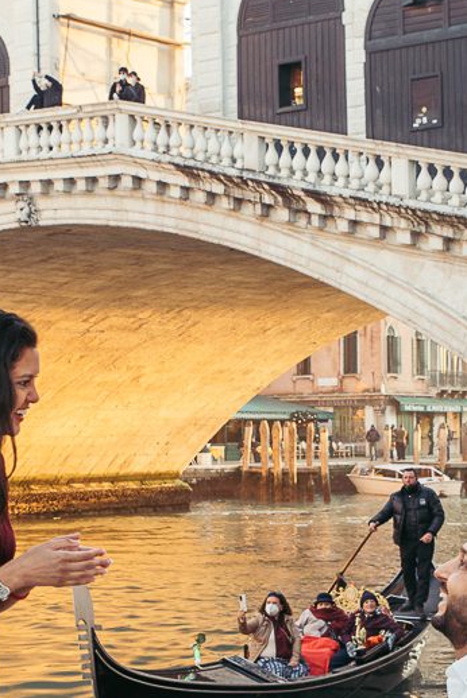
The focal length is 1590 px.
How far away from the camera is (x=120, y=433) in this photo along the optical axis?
79.9 ft

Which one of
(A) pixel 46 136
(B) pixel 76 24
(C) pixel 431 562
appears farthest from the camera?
(B) pixel 76 24

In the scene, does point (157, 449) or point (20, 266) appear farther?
point (157, 449)

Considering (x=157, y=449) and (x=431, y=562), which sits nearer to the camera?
(x=431, y=562)

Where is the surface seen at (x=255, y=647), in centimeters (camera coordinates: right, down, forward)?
(11, 152, 801)

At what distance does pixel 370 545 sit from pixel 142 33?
682 centimetres

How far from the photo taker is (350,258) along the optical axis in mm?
13739

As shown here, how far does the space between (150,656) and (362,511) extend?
1762 centimetres

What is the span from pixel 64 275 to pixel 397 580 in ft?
29.9

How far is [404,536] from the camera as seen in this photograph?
388 inches

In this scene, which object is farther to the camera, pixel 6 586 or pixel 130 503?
pixel 130 503

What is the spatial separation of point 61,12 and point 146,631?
954cm

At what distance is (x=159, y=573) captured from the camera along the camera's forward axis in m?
15.0

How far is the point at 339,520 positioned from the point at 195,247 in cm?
869

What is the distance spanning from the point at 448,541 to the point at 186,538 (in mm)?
3340

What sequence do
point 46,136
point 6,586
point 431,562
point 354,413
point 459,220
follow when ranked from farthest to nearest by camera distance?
point 354,413 → point 46,136 → point 459,220 → point 431,562 → point 6,586

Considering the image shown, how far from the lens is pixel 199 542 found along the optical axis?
61.8ft

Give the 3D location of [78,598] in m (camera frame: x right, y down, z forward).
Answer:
(-0.26, 0.42, 2.66)

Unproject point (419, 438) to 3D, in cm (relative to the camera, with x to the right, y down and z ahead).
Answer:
(504, 243, 4304)

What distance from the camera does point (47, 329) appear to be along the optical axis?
21.0m

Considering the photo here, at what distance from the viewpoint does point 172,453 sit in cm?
2609

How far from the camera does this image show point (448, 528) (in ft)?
74.1

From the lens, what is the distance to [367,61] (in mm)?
16098
